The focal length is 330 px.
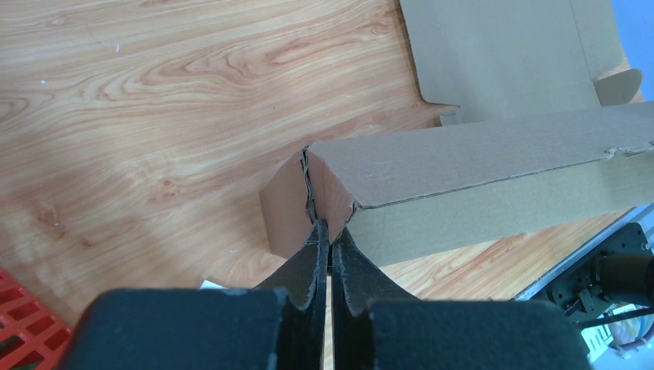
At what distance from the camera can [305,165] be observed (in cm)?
16.5

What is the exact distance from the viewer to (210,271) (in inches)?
11.80

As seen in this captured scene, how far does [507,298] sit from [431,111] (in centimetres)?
24.4

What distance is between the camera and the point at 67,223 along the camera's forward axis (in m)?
0.269

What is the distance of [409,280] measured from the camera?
361mm

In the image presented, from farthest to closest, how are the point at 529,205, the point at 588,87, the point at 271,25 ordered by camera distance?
1. the point at 588,87
2. the point at 271,25
3. the point at 529,205

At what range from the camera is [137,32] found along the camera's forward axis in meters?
0.302

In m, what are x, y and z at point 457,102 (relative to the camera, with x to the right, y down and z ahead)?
(0.153, -0.105, 0.406)

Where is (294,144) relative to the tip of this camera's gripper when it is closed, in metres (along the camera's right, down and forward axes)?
(-0.037, -0.062, 0.189)

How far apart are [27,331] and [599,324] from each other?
583mm

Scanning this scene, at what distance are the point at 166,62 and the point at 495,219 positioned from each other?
305mm

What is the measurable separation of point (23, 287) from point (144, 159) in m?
0.127

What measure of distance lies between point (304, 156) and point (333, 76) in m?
0.221

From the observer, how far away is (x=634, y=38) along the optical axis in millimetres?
536

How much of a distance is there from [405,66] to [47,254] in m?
0.391

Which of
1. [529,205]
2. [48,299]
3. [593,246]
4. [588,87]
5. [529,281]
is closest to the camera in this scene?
[529,205]

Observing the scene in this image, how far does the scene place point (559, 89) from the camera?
18.34 inches

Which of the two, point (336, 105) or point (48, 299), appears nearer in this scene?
point (48, 299)

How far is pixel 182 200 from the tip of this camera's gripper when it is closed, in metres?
0.201

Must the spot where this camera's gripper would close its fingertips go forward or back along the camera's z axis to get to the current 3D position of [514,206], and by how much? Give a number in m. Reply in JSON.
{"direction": "forward", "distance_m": 0.026}

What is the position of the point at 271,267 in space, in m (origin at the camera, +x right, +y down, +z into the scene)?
(-0.059, 0.076, 0.317)

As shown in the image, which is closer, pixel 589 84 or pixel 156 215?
pixel 156 215

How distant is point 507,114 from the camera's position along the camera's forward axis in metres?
0.430

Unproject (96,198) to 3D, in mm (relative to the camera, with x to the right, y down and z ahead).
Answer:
(-199, 9, 278)

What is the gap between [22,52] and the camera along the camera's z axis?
273mm

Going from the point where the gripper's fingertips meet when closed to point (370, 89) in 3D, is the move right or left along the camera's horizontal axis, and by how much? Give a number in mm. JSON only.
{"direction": "right", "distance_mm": 44}

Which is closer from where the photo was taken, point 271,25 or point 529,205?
point 529,205
